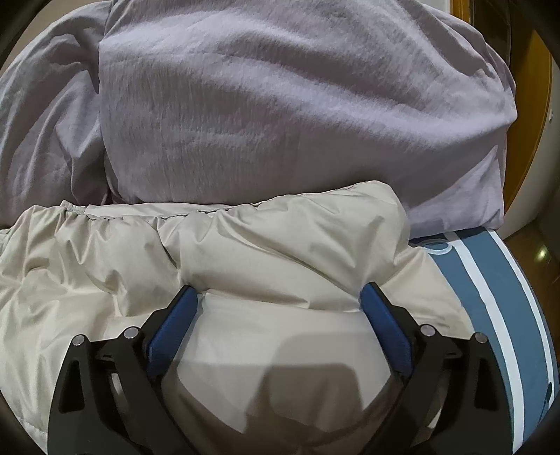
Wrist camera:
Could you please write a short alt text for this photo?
Two dark gripper fingers with blue pads reach towards a heap of pale, shiny fabric, with grey cloth behind.
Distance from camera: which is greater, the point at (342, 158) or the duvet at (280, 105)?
The point at (342, 158).
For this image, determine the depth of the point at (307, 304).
About 104 millimeters.
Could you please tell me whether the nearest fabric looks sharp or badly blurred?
Fairly sharp
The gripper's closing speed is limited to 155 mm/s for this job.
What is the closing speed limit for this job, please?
155 mm/s
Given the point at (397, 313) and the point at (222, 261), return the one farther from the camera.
The point at (222, 261).
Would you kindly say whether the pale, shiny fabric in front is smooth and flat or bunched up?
Bunched up
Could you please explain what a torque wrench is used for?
It is used to tighten a bolt or nut to a specific torque.
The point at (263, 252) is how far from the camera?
About 108 millimeters.
